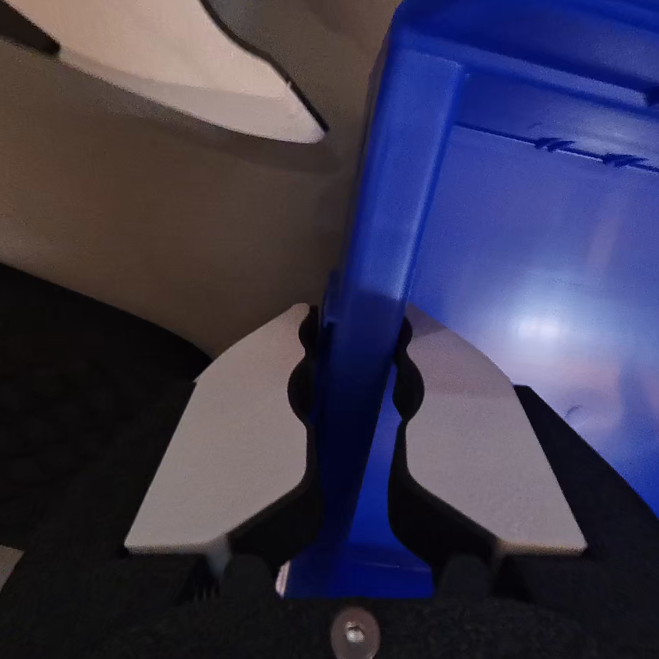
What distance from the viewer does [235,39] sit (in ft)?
0.30

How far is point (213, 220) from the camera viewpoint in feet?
0.55

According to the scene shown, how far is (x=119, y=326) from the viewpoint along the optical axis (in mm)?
174

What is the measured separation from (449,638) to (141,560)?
43 millimetres

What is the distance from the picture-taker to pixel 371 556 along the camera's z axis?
195 millimetres

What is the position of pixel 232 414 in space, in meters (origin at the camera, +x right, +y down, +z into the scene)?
(-0.019, 0.017, 0.087)

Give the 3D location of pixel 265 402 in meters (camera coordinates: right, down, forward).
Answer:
(-0.013, 0.015, 0.089)

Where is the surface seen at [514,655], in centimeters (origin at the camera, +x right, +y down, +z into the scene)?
(2.1, 3.7, 4.6)

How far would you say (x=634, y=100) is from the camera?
0.09 metres

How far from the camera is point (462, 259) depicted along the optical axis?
0.517ft

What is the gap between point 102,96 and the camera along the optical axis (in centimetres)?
15.3

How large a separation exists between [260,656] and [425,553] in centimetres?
3.4

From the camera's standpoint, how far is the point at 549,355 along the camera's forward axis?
0.561 feet

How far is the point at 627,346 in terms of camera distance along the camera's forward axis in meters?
0.17

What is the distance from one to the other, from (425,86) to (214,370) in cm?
7.6
